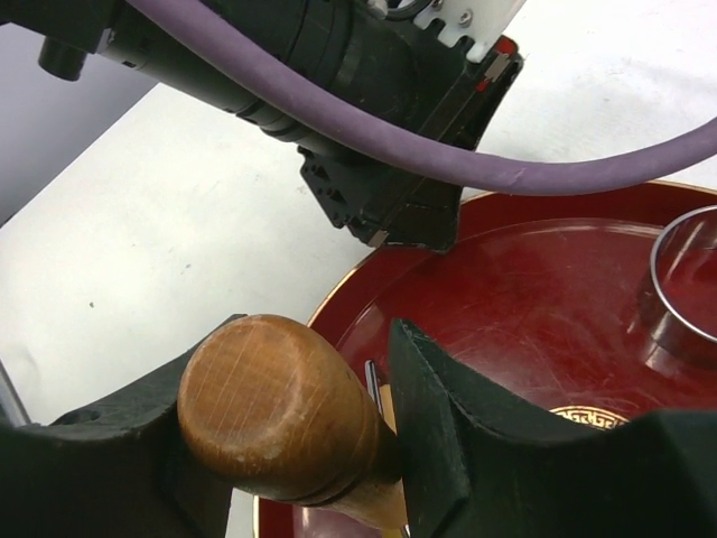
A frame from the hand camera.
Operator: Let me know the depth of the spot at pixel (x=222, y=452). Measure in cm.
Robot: About 7 cm.
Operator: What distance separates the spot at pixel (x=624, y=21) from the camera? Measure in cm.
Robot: About 34 cm.
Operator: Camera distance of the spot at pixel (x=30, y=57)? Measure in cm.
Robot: About 42 cm.
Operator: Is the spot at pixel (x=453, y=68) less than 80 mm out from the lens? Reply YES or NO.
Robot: NO.
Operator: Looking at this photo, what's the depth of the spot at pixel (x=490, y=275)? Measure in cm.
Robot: About 27 cm.
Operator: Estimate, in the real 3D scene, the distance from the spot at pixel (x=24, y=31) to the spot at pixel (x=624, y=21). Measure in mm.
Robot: About 482 mm.
